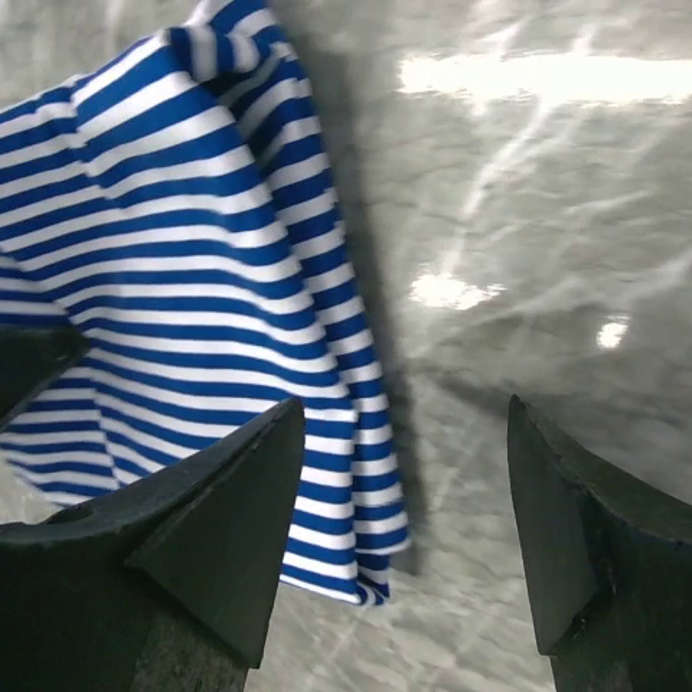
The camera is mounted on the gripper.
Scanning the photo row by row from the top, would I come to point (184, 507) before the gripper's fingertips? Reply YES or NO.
NO.

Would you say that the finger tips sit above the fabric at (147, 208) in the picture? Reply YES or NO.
NO.

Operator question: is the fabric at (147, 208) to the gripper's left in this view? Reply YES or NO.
YES.

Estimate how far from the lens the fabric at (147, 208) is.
182 mm.

